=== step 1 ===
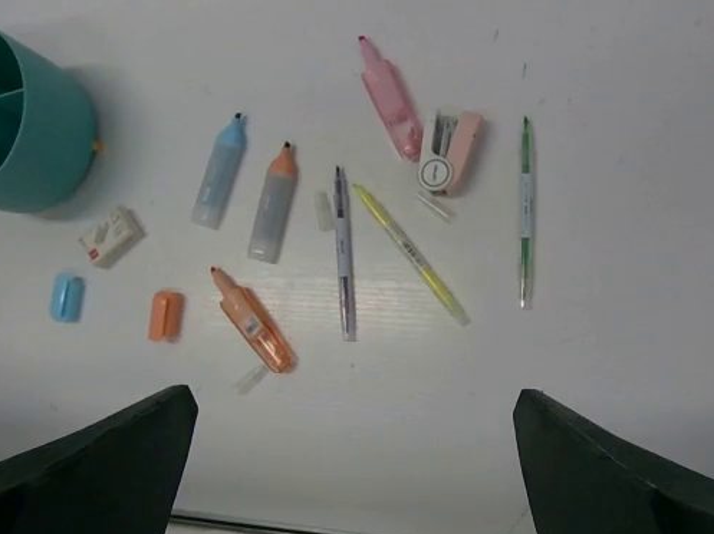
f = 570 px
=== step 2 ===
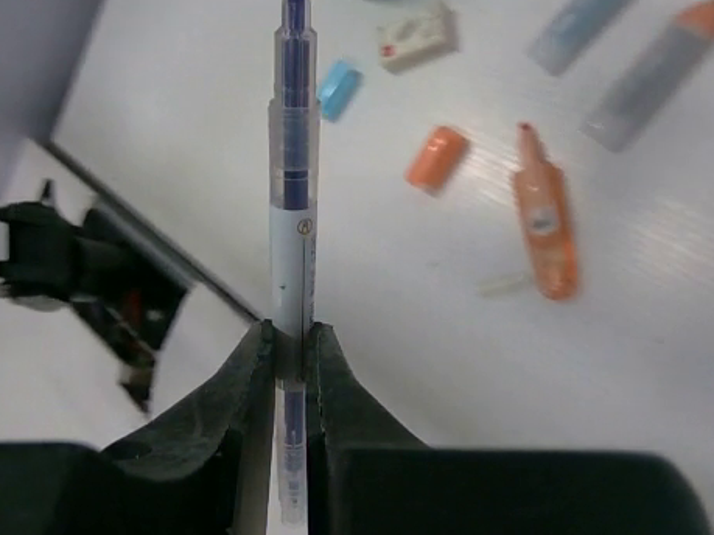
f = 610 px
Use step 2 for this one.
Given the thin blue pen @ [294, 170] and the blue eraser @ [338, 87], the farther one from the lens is the blue eraser.
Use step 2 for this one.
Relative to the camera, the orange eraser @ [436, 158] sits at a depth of 16 inches.
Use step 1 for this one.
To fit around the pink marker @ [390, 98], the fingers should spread 1 inch.
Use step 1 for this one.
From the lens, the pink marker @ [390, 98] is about 18 inches away.
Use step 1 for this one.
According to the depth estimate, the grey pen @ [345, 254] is 18 inches from the camera.
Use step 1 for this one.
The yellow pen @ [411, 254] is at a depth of 18 inches.
